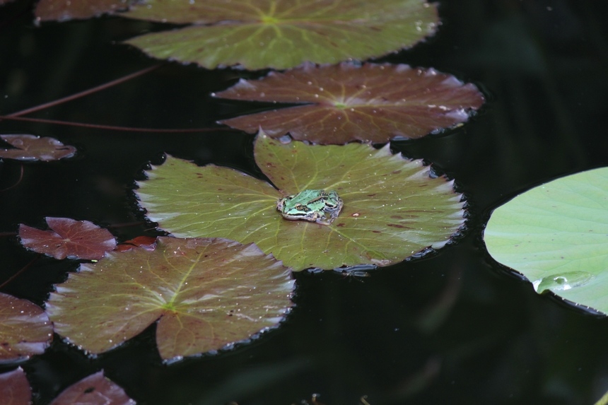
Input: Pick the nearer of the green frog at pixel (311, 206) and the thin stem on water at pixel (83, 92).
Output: The nearer one is the green frog.
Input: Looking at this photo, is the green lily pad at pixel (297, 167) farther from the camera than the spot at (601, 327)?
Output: Yep.
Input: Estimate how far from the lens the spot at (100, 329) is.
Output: Depth: 50cm.
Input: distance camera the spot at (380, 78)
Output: It's roughly 71cm from the lens.
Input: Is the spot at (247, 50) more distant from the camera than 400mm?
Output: Yep.
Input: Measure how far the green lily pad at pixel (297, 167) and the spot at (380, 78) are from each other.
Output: Straight line: 14cm.
